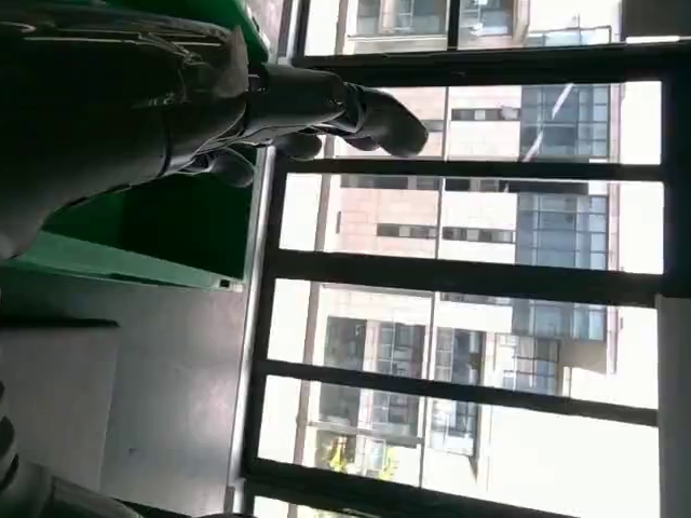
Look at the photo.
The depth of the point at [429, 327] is two hundred fifteen centimetres.
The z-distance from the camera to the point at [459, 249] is two hundred twenty-one centimetres.
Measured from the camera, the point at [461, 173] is two hundred twenty-four centimetres away.
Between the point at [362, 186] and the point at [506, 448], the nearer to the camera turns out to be the point at [506, 448].
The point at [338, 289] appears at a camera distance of two hundred twenty-eight centimetres.
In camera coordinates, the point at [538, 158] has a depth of two hundred seventeen centimetres.
